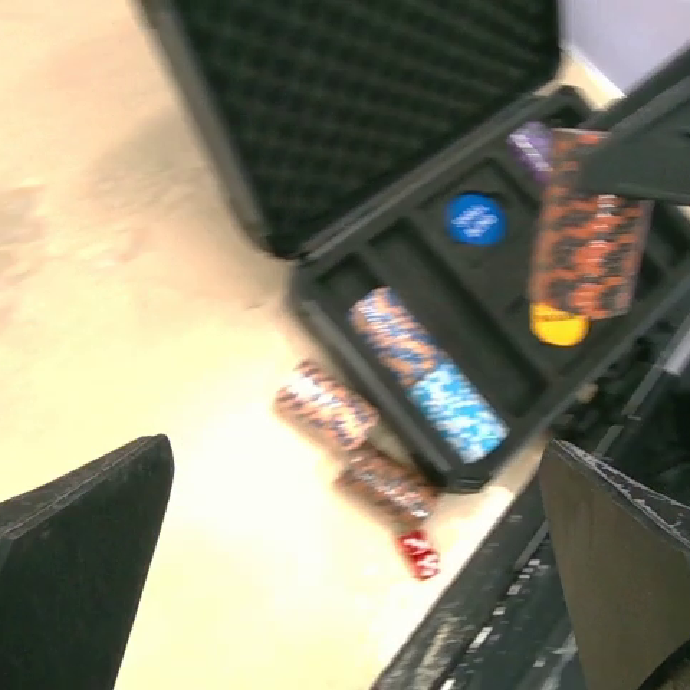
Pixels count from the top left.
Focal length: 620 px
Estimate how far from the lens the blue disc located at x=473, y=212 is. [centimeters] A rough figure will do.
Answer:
Approx. 52 centimeters.
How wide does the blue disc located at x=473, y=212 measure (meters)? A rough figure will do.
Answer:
Approx. 0.05 meters.
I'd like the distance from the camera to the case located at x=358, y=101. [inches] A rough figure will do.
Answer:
Approx. 18 inches.
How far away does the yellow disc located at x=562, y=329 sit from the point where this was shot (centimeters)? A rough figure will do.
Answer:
Approx. 51 centimeters.
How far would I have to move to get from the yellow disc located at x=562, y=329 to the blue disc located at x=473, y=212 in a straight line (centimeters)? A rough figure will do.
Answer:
Approx. 12 centimeters.
